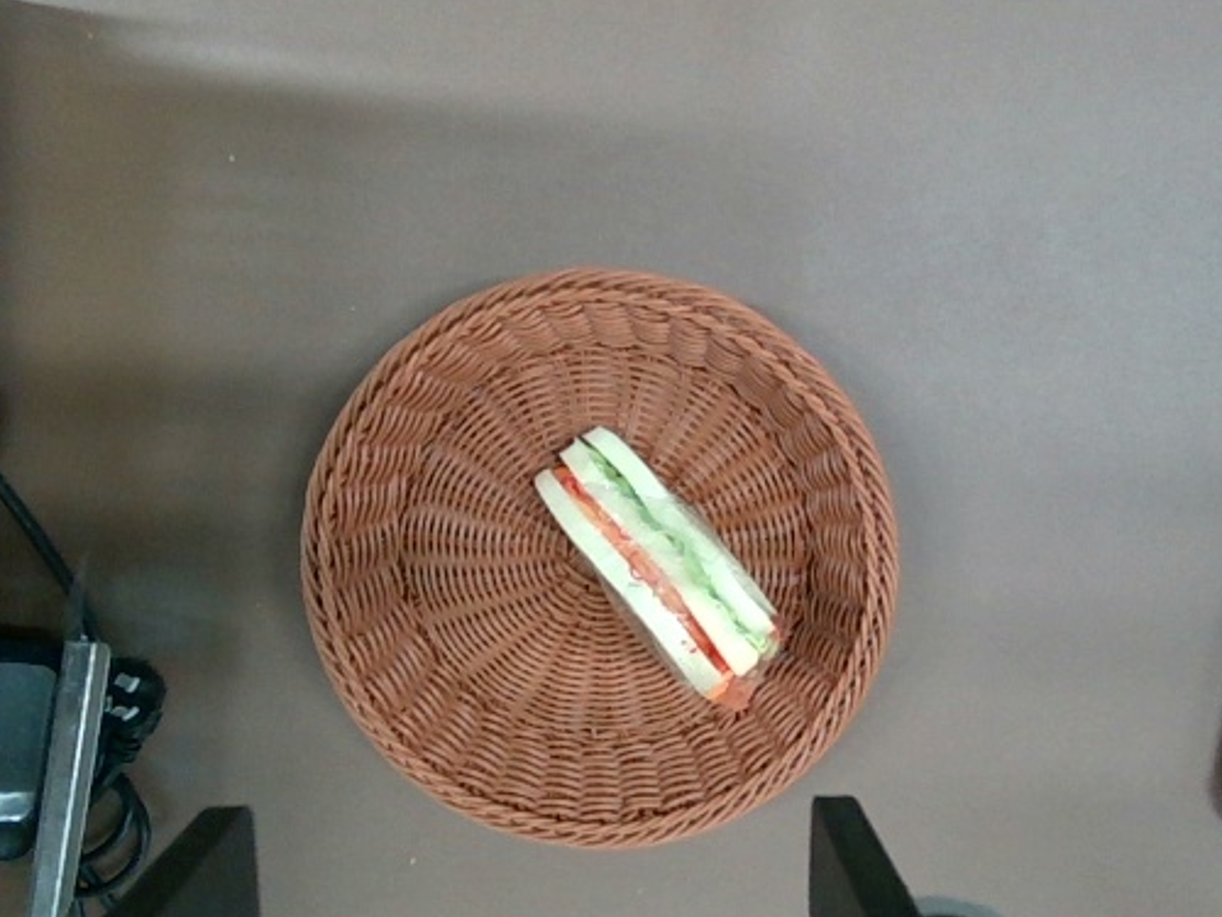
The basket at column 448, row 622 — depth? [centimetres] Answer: Approximately 51.4 centimetres
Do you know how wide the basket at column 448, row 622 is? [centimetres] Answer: Approximately 29.2 centimetres
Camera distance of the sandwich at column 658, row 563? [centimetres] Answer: Approximately 42.5 centimetres
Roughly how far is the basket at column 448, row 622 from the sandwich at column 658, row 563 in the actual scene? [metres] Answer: Approximately 0.151 metres
